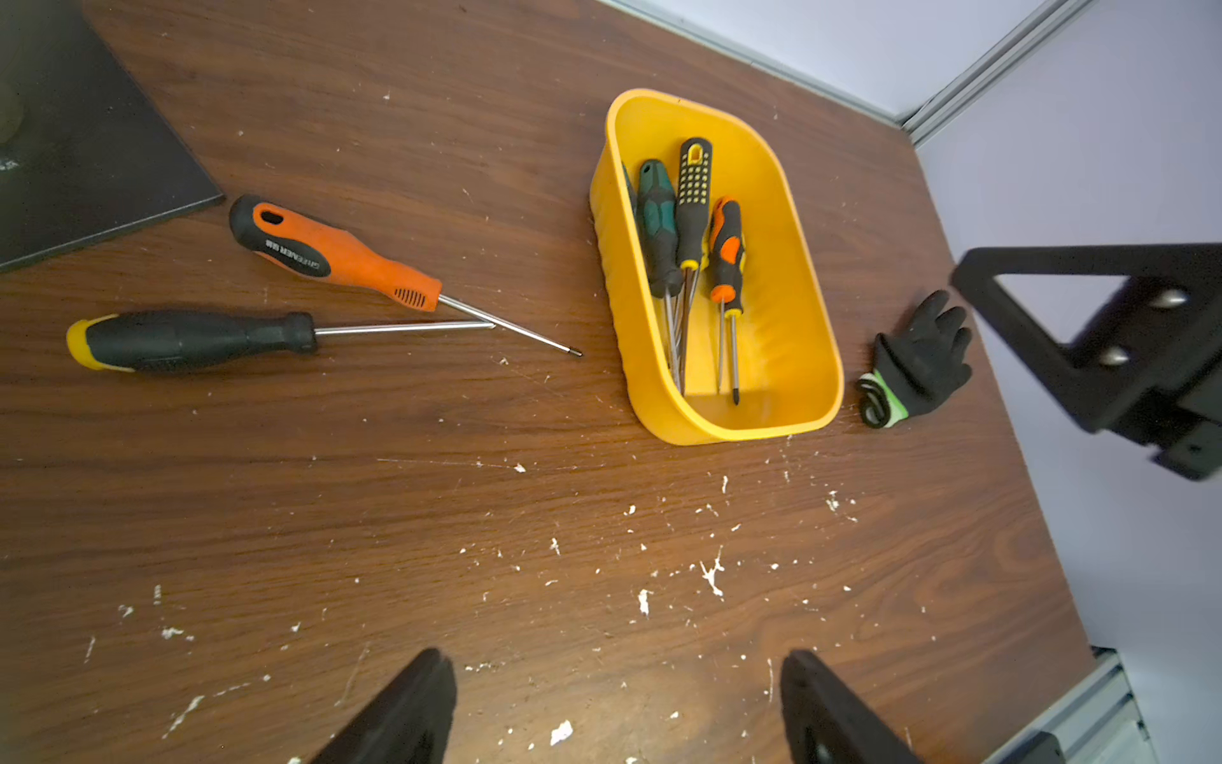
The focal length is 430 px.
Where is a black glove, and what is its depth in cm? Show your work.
Position in the image: (919, 363)
Edges: (889, 333), (943, 403)
Apparent size = sqrt((943 - 889)^2 + (403 - 333)^2) = 88 px
Real size ≈ 9.5 cm
Depth = focal length * real size / apparent size = 430 * 9.5 / 88 = 46.4 cm
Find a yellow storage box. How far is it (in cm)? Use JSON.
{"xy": [611, 278], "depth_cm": 30.6}
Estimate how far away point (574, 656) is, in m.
0.253
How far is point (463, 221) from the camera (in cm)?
29.6
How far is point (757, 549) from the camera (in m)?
0.330
